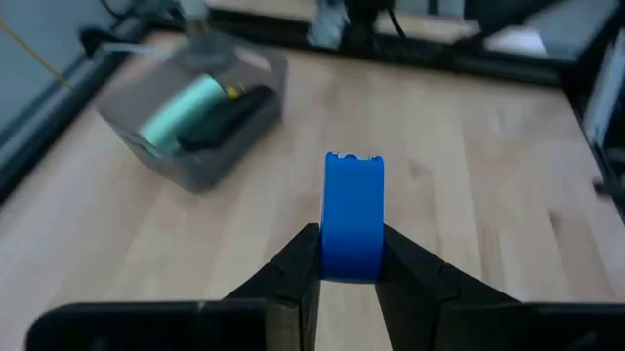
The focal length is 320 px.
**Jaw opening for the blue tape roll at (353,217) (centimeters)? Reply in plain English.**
Side to side, the width of the blue tape roll at (353,217) is about 1.7 centimeters.

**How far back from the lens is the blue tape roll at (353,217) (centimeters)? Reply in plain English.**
The estimated depth of the blue tape roll at (353,217) from the camera is 9.0 centimeters.

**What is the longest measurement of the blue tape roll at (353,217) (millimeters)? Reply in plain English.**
A ruler laid along the blue tape roll at (353,217) would read about 37 millimeters.

